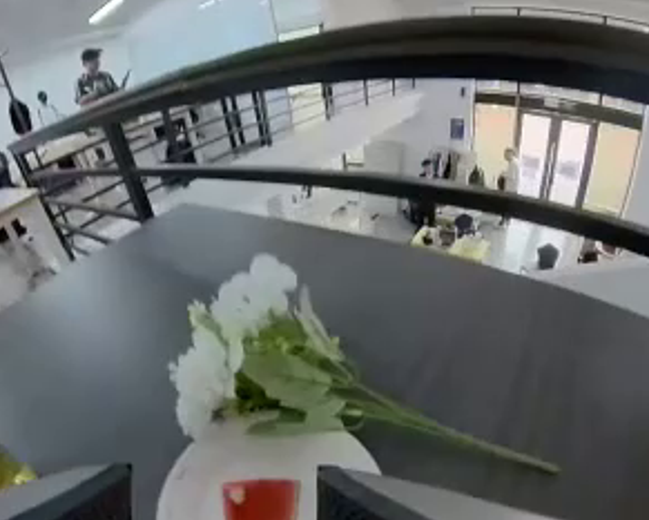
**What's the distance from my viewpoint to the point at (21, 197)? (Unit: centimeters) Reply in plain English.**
The point at (21, 197) lies at roughly 124.8 centimeters from the camera.

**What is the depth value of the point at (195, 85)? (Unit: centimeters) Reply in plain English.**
The point at (195, 85) sits 61.9 centimeters from the camera.

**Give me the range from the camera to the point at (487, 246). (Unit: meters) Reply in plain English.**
The point at (487, 246) appears at a camera distance of 5.092 meters.

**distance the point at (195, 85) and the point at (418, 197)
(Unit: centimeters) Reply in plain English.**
The real-world distance between the point at (195, 85) and the point at (418, 197) is approximately 47.1 centimeters.

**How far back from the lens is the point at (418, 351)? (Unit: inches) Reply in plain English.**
The distance from the camera to the point at (418, 351) is 12.0 inches.

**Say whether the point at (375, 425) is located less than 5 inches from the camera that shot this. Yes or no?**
No

